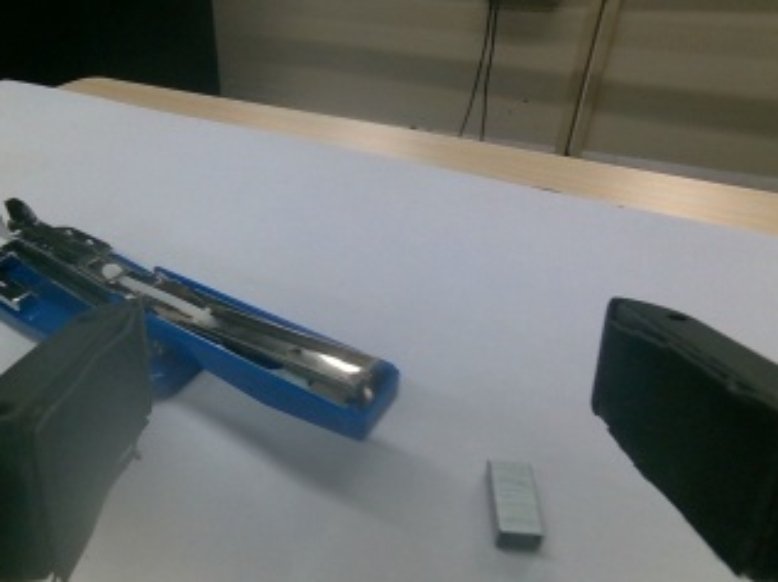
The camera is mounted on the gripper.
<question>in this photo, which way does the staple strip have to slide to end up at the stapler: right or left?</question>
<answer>Left.</answer>
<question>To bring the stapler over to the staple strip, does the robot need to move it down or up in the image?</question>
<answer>Down.</answer>
